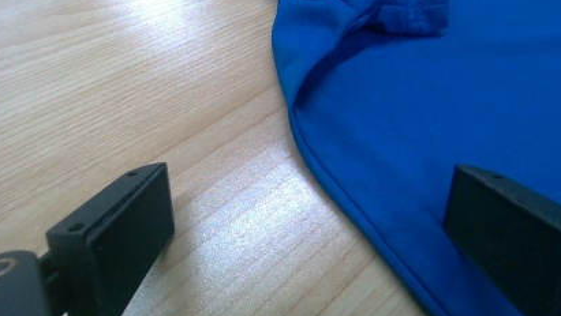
[request] Would you say the spot at (455, 139) is behind the spot at (478, 27), depth-wise, from the camera's view?
[reply] Nope.
[request] Is the distance from the camera to the spot at (137, 258) smaller than the distance from the camera to the spot at (116, 165)?
[reply] Yep.
[request] Depth estimate for the spot at (433, 260), please. (in cm)
[reply] Approximately 9.3 cm.
[request] Please report the distance between the lens and the spot at (112, 256). (in cm)
[reply] Approximately 6.1 cm.
